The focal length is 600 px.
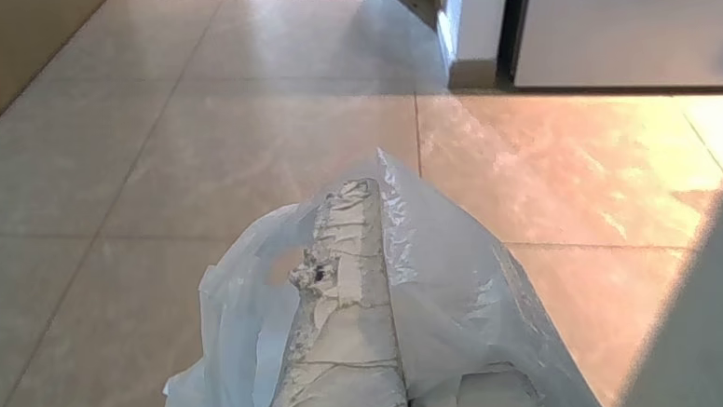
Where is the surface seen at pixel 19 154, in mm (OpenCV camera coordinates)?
(-772, -111, 1318)

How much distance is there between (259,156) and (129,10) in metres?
0.990

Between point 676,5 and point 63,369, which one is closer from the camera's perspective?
point 63,369

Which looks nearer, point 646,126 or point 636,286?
point 636,286

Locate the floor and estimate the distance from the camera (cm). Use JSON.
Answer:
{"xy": [13, 318], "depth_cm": 94.9}

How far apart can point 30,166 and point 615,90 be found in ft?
4.509

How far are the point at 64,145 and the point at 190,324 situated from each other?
0.655m

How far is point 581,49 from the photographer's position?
1.438 m

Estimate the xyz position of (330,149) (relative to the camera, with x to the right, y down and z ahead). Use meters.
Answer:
(-0.072, -0.117, 1.326)

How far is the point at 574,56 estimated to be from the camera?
1447 mm

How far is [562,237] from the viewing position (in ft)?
3.638

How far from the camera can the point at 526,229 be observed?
112.2cm

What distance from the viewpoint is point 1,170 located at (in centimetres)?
126.7

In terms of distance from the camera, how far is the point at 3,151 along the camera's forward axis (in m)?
1.331

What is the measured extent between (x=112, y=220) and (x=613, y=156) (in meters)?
1.036

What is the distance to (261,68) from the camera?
163.4 cm

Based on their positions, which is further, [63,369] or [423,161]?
[423,161]

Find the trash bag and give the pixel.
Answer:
(459, 290)

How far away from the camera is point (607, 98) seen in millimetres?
1495
